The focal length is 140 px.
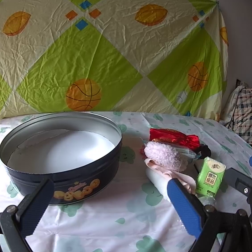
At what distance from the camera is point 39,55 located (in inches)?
15.74

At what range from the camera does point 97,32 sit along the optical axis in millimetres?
421

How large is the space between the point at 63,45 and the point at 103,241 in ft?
1.889

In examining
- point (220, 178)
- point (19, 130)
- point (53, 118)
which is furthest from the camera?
point (53, 118)

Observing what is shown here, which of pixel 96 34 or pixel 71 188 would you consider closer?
pixel 71 188

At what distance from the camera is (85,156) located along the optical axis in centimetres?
28.9

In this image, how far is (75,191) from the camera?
0.561 ft

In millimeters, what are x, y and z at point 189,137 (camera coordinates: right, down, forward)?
(143, 23, 285)

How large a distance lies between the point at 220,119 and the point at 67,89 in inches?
33.05

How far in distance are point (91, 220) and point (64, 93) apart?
18.76 inches

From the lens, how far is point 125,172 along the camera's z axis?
26.2 centimetres

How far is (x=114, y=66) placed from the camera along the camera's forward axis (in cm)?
49.4

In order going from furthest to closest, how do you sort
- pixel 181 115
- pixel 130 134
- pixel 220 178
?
pixel 181 115, pixel 130 134, pixel 220 178

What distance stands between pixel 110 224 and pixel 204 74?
73.1 centimetres

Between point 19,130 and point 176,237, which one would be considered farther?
point 19,130

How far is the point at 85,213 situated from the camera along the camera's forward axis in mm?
165

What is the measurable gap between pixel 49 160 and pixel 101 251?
219 millimetres

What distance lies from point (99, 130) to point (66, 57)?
320 millimetres

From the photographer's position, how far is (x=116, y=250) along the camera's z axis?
11.6 centimetres

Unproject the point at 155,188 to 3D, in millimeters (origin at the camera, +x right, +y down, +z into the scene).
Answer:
(57, 111, 226)

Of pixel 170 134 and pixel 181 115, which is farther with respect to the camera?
pixel 181 115

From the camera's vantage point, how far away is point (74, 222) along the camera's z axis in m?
0.145

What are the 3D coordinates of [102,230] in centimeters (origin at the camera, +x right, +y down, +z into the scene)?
(-2.8, 14.0, 14.2)
